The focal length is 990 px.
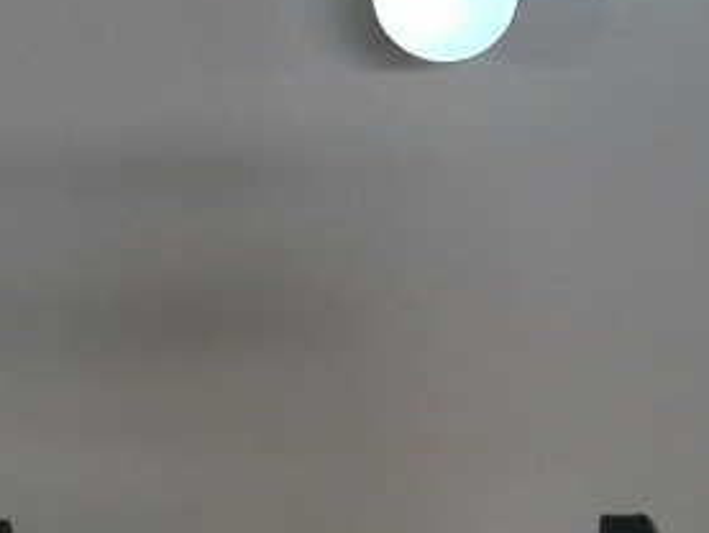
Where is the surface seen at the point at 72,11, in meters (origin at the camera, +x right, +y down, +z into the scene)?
(-0.172, -0.156, 0.597)

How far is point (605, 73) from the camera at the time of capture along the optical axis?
1.965 ft

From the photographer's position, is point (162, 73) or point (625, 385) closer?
point (162, 73)

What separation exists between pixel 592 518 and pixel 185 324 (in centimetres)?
29.7

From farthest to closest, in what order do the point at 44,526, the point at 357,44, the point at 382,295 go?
the point at 44,526 → the point at 382,295 → the point at 357,44

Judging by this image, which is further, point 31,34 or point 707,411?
point 707,411

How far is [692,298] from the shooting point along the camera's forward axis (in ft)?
2.072

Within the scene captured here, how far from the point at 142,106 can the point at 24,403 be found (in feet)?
0.694

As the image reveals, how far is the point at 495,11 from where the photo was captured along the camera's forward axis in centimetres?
52.2

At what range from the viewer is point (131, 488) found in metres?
0.672

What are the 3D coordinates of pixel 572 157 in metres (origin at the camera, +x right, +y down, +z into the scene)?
(0.136, -0.068, 0.612)

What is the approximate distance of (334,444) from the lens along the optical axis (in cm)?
66.2

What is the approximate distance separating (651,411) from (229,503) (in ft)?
0.930

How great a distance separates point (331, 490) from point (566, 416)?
16.2 centimetres

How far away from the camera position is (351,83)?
0.604m

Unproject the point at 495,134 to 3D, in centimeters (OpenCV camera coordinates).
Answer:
(8.7, -8.2, 60.9)

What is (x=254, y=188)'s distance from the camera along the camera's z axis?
0.621 meters

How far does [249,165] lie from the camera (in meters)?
0.617

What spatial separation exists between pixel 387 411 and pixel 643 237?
0.198 meters

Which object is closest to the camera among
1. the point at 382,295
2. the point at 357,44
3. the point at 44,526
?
the point at 357,44

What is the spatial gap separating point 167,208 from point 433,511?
0.867 feet

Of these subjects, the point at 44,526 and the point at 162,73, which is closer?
the point at 162,73

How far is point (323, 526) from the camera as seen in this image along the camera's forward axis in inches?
26.60
